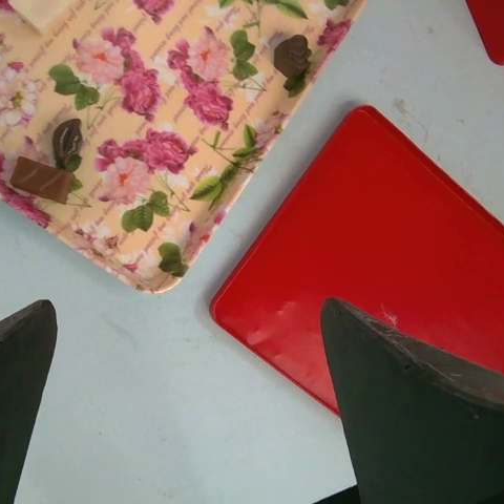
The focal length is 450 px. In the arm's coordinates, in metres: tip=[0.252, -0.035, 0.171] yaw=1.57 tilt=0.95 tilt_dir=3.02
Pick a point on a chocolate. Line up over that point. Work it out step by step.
Chocolate: pixel (44, 181)
Going straight down, the gripper lands at: (151, 293)
Gap right in the picture: about -0.068 m
Gap up in the picture: about 0.072 m
Picture right, in the arm's axes = (cos(yaw), sin(yaw)) = (cos(1.57), sin(1.57)) = (0.001, 1.000)
Picture up, in the arm's axes = (-sin(yaw), cos(yaw)) = (-1.000, 0.001)
Move = gap right * picture right + gap up * picture up = -0.068 * (0.001, 1.000) + 0.072 * (-1.000, 0.001) = (-0.072, -0.068) m
New position = tip + move = (0.252, -0.035) + (-0.072, -0.068) = (0.180, -0.103) m
Distance to move = sqrt((-0.072)^2 + (-0.068)^2) = 0.099 m
Already lined up (within 0.02 m)? 0.099 >= 0.02, so no
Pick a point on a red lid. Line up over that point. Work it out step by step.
Red lid: pixel (381, 238)
Going straight down, the gripper lands at: (151, 293)
Gap right in the picture: about 0.178 m
Gap up in the picture: about 0.040 m
Picture right, in the arm's axes = (cos(yaw), sin(yaw)) = (cos(1.57), sin(1.57)) = (0.001, 1.000)
Picture up, in the arm's axes = (-sin(yaw), cos(yaw)) = (-1.000, 0.001)
Move = gap right * picture right + gap up * picture up = 0.178 * (0.001, 1.000) + 0.040 * (-1.000, 0.001) = (-0.040, 0.178) m
New position = tip + move = (0.252, -0.035) + (-0.040, 0.178) = (0.212, 0.143) m
Distance to move = sqrt((-0.040)^2 + 0.178^2) = 0.182 m
Already lined up (within 0.02 m)? 0.182 >= 0.02, so no
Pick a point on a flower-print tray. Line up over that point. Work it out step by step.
Flower-print tray: pixel (152, 68)
Going straight down, the gripper lands at: (151, 293)
Gap right in the picture: about 0.001 m
Gap up in the picture: about 0.156 m
Picture right, in the arm's axes = (cos(yaw), sin(yaw)) = (cos(1.57), sin(1.57)) = (0.001, 1.000)
Picture up, in the arm's axes = (-sin(yaw), cos(yaw)) = (-1.000, 0.001)
Move = gap right * picture right + gap up * picture up = 0.001 * (0.001, 1.000) + 0.156 * (-1.000, 0.001) = (-0.156, 0.001) m
New position = tip + move = (0.252, -0.035) + (-0.156, 0.001) = (0.096, -0.034) m
Distance to move = sqrt((-0.156)^2 + 0.001^2) = 0.156 m
Already lined up (within 0.02 m)? 0.156 >= 0.02, so no
